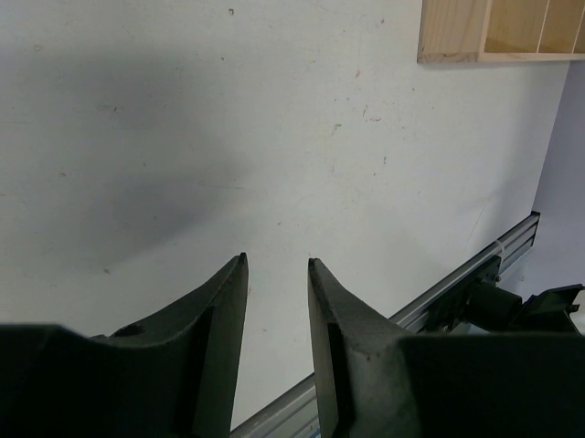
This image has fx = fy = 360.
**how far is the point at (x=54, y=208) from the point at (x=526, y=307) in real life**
Approximately 52.6 centimetres.

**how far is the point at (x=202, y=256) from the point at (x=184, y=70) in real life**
Approximately 10.0 centimetres.

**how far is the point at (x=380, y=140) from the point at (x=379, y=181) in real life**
Approximately 3.5 centimetres.

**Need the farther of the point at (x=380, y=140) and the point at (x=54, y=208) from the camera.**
The point at (x=380, y=140).

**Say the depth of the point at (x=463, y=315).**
Approximately 49.9 centimetres.

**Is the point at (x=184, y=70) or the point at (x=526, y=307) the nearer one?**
The point at (x=184, y=70).

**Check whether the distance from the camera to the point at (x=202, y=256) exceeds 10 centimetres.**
Yep.

